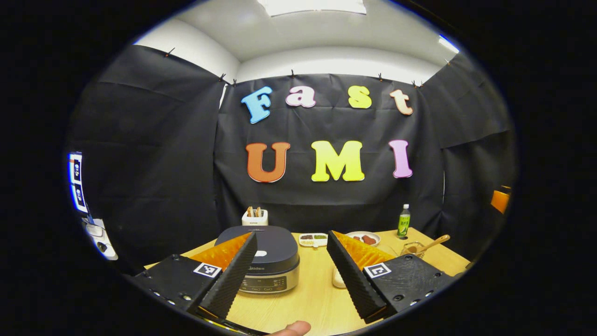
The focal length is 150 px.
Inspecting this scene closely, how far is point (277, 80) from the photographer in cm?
102.7

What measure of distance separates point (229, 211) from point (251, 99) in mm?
984

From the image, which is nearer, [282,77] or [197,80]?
[197,80]

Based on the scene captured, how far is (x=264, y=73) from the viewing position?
1243mm

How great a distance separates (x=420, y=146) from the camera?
76.7 centimetres

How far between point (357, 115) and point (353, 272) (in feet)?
3.456

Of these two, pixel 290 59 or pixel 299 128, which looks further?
pixel 290 59

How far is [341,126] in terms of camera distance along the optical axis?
92.3cm

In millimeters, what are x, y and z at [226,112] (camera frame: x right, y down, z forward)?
(-565, -515, 1009)

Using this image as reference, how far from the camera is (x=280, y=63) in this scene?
48.37 inches

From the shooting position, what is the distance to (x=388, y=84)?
0.895 meters

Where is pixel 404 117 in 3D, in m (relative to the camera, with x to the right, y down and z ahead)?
(0.793, -0.438, 0.836)

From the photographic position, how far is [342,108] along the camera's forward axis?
3.072 feet

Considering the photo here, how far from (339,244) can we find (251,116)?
43.52 inches

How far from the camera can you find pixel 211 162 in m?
0.939

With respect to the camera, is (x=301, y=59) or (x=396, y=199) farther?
(x=301, y=59)

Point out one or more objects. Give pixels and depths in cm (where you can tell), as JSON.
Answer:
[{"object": "wire chopstick holder", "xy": [413, 248]}, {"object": "divided snack tray", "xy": [313, 240], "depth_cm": 68.5}, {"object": "wooden spoon", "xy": [434, 243]}, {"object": "green bottle", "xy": [404, 220], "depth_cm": 54.5}, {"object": "table", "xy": [307, 299]}, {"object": "white bowl", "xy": [337, 278], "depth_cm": 30.9}]

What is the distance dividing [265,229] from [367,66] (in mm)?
1648
